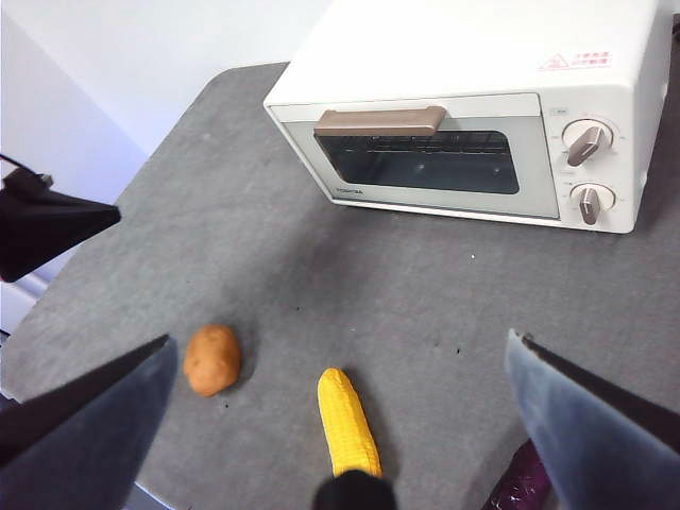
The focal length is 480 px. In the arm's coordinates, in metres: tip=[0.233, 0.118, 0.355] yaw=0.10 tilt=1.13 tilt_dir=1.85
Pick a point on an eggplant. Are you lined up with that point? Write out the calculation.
Eggplant: pixel (519, 485)
Where the gripper would land if lowered straight down: below the picture
Offset right in the picture ~ 0.026 m
Offset up in the picture ~ 0.045 m
Picture right, in the arm's axes = (cos(yaw), sin(yaw)) = (cos(0.10), sin(0.10)) = (0.995, 0.100)
Picture up, in the arm's axes = (-sin(yaw), cos(yaw)) = (-0.100, 0.995)
Move = offset right * picture right + offset up * picture up = 0.026 * (0.995, 0.100) + 0.045 * (-0.100, 0.995) = (0.021, 0.047) m
Target = tip + move = (0.233, 0.118) + (0.021, 0.047) = (0.254, 0.165) m
Distance to move = sqrt(0.021**2 + 0.047**2) = 0.051 m
Lined up (within 0.02 m)? 0.051 >= 0.02, so no
